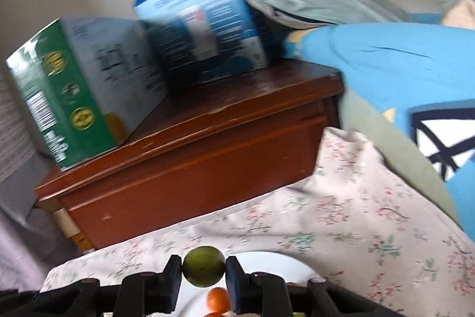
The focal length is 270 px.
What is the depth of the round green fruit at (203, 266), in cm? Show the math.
Real size: about 2.2 cm
Endpoints: (202, 287), (204, 246)
Size in the image = sqrt((204 - 202)^2 + (287 - 246)^2) = 41 px
Distance from the camera = focal length * real size / size in the image = 270 * 2.2 / 41 = 14.5 cm
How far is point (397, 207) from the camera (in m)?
0.229
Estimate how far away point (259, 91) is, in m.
0.328
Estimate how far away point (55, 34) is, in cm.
26.0
